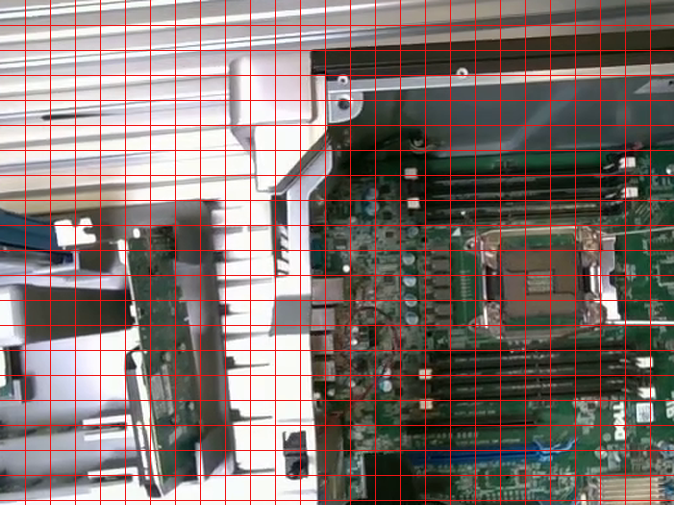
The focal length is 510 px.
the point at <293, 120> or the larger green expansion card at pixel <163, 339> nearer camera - The point at <293, 120>
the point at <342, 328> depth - 35.7 cm
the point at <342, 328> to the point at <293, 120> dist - 17.9 cm
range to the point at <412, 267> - 35.9 cm
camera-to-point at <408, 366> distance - 35.3 cm
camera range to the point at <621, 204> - 34.0 cm
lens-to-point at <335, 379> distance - 34.4 cm
